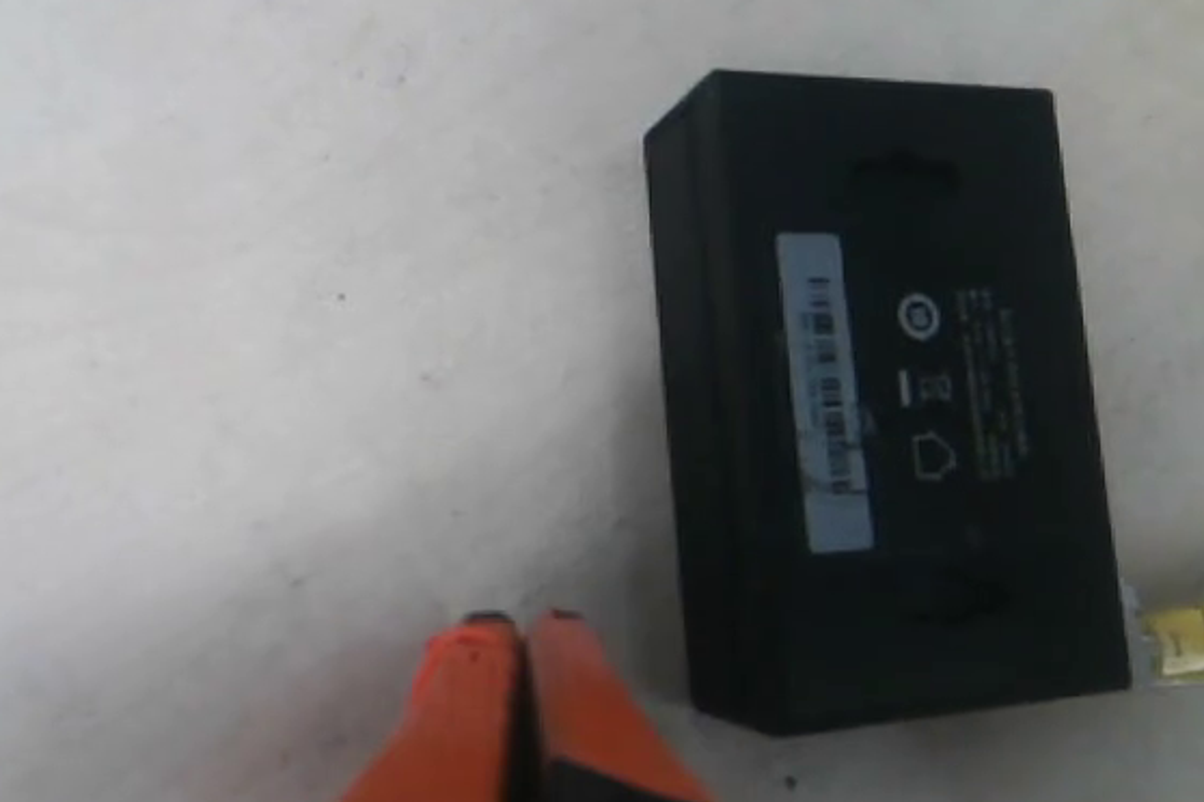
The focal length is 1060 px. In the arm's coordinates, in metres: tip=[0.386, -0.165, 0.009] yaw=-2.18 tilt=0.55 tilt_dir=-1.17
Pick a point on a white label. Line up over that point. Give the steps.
White label: pixel (840, 524)
Going straight down, the gripper lands at: (475, 664)
Error right in the image ≈ 0.038 m
Error up in the image ≈ 0.018 m
Image right, in the arm's axes = (cos(yaw), sin(yaw)) = (cos(-2.18), sin(-2.18)) = (-0.572, -0.820)
Image up, in the arm's axes = (-sin(yaw), cos(yaw)) = (0.820, -0.572)
Move = error right × image right + error up × image up = 0.038 × (-0.572, -0.820) + 0.018 × (0.820, -0.572) = (-0.007, -0.041) m
Target = tip + move = (0.386, -0.165) + (-0.007, -0.041) = (0.379, -0.206) m
Length of the move = √((-0.007)² + (-0.041)²) = 0.042 m
Already lined up (within 0.02 m)? 0.042 ≥ 0.02, so no
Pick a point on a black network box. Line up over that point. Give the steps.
Black network box: pixel (896, 550)
Going straight down, the gripper lands at: (475, 664)
Error right in the image ≈ 0.047 m
Error up in the image ≈ 0.015 m
Image right, in the arm's axes = (cos(yaw), sin(yaw)) = (cos(-2.18), sin(-2.18)) = (-0.572, -0.820)
Image up, in the arm's axes = (-sin(yaw), cos(yaw)) = (0.820, -0.572)
Move = error right × image right + error up × image up = 0.047 × (-0.572, -0.820) + 0.015 × (0.820, -0.572) = (-0.015, -0.047) m
Target = tip + move = (0.386, -0.165) + (-0.015, -0.047) = (0.371, -0.212) m
Length of the move = √((-0.015)² + (-0.047)²) = 0.049 m
Already lined up (within 0.02 m)? 0.049 ≥ 0.02, so no
